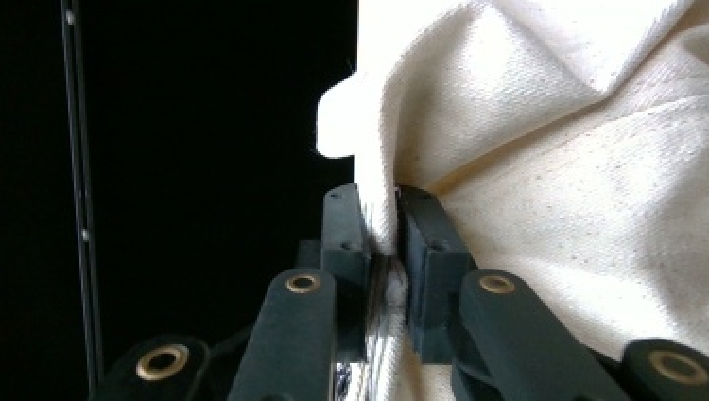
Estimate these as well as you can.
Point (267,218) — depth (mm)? Around 1205 millimetres.
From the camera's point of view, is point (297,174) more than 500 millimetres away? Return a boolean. true
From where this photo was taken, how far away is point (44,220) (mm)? It's about 971 millimetres away.
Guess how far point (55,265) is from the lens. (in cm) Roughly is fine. Depth: 100 centimetres.
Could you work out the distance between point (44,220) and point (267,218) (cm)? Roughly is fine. Close to 55 centimetres.
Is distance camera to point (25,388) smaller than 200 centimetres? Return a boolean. true
